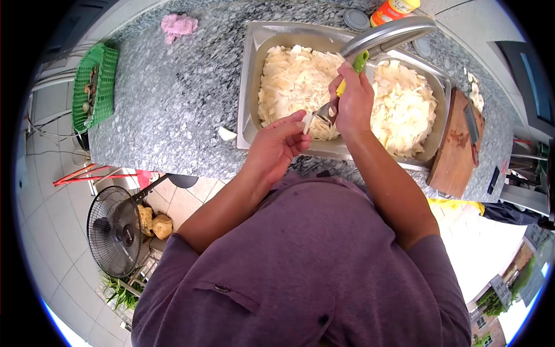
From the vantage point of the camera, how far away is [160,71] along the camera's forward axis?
39.8 centimetres

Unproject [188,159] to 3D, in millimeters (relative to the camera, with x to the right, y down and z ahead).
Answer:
(-331, -71, 519)

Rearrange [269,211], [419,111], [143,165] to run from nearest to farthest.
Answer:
[269,211] < [419,111] < [143,165]

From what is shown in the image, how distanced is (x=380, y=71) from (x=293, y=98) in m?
0.32

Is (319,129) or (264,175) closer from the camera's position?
(264,175)

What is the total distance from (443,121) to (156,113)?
106.3 centimetres

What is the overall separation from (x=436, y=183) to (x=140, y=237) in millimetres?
1433

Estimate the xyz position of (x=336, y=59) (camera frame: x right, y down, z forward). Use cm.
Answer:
(16.8, -43.0, 50.6)

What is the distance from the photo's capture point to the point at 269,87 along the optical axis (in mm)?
537

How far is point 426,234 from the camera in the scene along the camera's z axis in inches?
9.18

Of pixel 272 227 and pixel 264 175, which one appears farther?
pixel 264 175

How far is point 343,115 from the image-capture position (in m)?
0.28

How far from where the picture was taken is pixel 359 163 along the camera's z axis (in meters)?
0.30

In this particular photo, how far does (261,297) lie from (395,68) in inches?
27.49

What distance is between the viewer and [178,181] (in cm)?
137.5

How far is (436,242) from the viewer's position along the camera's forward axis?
0.20 metres

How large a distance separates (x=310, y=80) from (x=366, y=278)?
1.801ft

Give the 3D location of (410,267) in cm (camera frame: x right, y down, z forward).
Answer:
(16.4, 11.6, 17.7)

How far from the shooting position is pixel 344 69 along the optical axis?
0.810 feet

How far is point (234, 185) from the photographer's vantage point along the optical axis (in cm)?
29.3

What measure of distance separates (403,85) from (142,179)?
1.95 metres

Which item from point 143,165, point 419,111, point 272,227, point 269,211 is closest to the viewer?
point 272,227

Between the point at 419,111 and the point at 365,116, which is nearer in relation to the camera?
the point at 365,116
